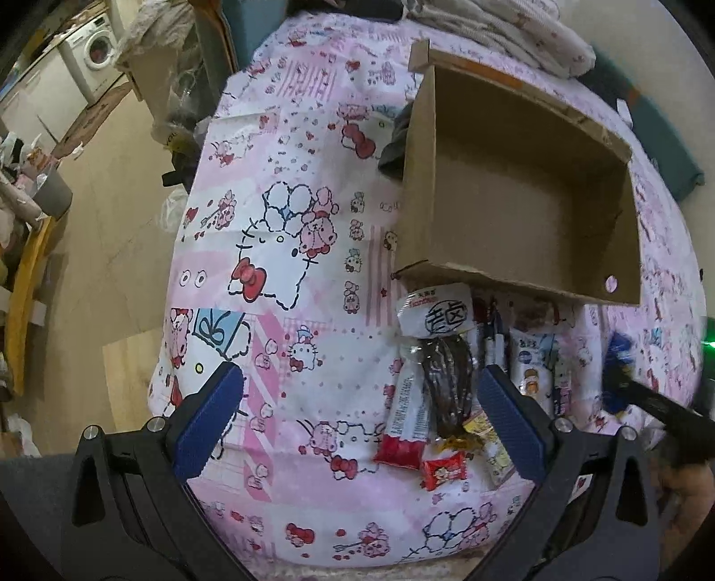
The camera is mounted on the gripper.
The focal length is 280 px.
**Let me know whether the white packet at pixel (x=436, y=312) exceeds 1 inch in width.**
Yes

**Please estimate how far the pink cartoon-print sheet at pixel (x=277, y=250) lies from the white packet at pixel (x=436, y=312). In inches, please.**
6.1 inches

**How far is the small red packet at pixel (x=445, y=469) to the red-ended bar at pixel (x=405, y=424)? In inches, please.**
2.3 inches

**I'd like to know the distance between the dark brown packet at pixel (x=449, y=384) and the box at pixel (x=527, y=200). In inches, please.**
9.4 inches

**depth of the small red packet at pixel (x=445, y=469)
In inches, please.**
7.4 inches

